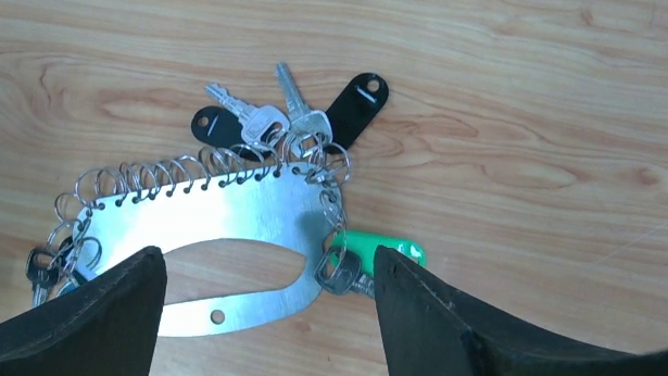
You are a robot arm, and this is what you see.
Input: Relative to the green key at <362, 241>, where is the black tag at <360, 101> along the camera's left/right, up/down and forward/back axes? I need it in centimeters. Roughly is fine.
Output: 0 centimeters to the left, 7 centimeters up, 0 centimeters forward
Input: Can you tell me if the black tag is too wide for a gripper that opens to 1 centimeter? (yes/no)
Output: yes
